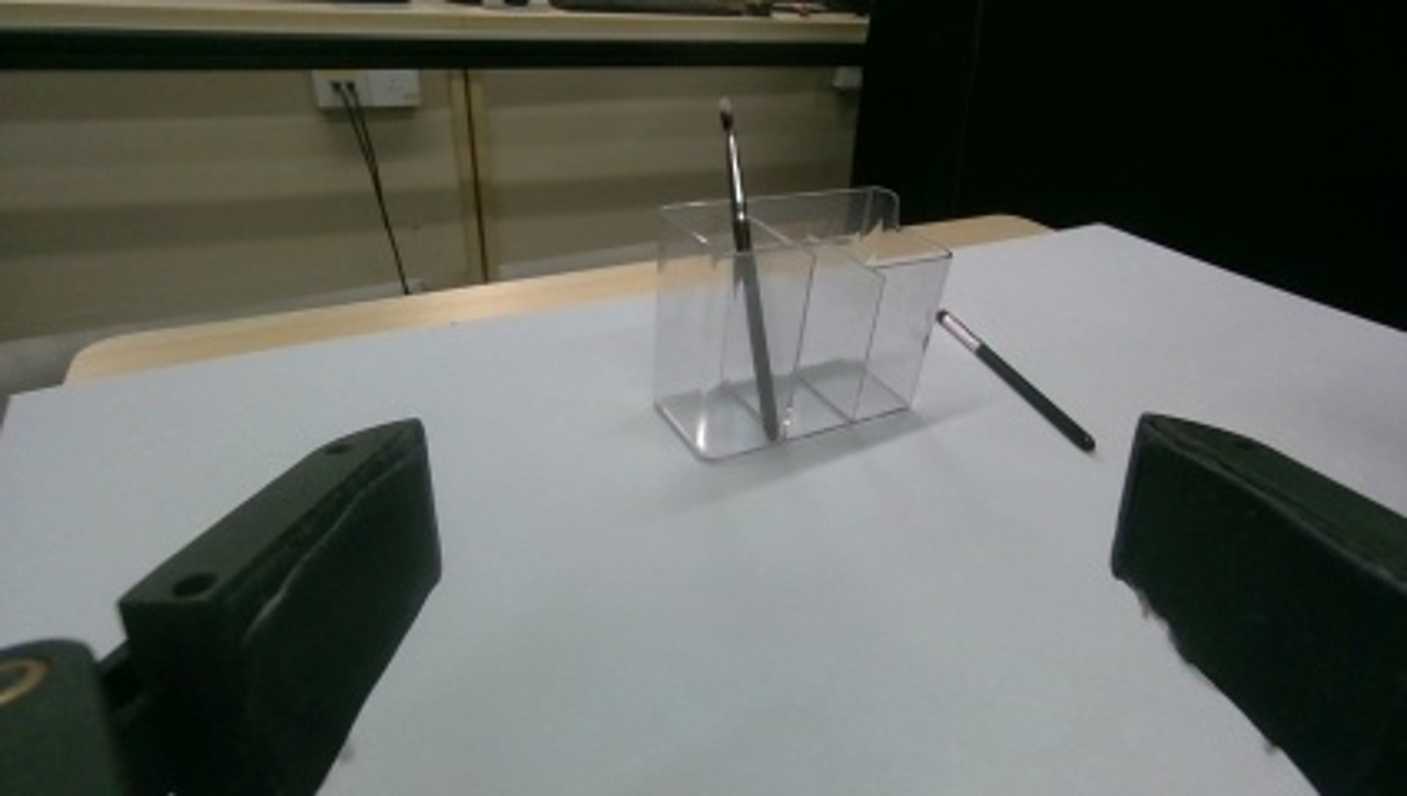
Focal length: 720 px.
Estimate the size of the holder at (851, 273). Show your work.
True size ≈ 13.1 cm
Opposite edges: (659, 333), (934, 311)
Apparent size = √((934 - 659)² + (333 - 311)²) = 276 px
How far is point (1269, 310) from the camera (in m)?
0.53
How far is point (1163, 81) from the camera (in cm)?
108.7
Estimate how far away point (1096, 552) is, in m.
0.29
